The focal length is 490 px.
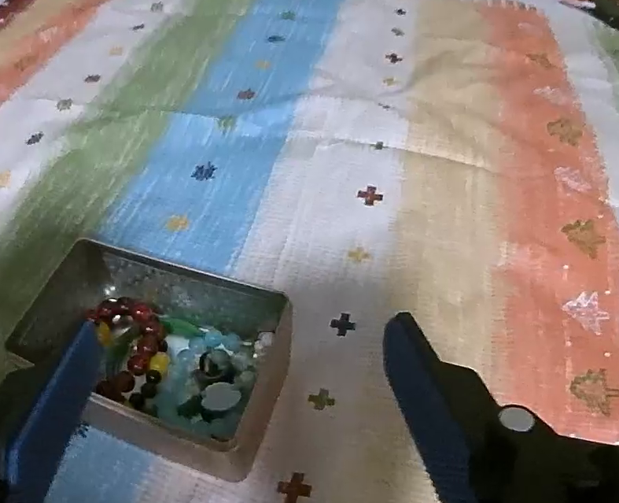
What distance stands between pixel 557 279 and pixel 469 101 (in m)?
0.211

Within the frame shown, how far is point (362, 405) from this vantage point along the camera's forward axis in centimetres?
28.2

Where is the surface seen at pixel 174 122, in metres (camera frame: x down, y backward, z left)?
(-0.123, -0.438, 0.128)

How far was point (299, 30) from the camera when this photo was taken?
0.546 metres

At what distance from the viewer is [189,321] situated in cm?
30.6

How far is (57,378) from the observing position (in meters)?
0.087

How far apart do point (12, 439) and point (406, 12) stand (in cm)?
64.8

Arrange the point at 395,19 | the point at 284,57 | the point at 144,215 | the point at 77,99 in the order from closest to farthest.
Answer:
the point at 144,215 < the point at 77,99 < the point at 284,57 < the point at 395,19

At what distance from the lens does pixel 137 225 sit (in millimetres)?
364

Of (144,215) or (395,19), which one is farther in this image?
(395,19)

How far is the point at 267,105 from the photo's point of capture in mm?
455

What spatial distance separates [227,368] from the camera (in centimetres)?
28.7

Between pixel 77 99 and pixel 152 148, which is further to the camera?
pixel 77 99

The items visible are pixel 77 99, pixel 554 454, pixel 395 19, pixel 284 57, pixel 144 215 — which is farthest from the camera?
pixel 395 19

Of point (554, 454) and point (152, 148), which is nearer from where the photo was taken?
point (554, 454)

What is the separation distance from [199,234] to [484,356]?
226mm

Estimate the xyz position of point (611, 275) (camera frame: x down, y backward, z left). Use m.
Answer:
(0.025, -0.342, -0.249)

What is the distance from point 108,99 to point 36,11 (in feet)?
1.123

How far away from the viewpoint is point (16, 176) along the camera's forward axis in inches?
15.27

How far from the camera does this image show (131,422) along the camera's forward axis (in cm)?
21.7

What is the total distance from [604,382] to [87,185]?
43.9 cm

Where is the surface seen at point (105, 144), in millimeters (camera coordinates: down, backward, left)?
(-99, -418, 191)

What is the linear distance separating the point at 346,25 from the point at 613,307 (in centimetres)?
44.1
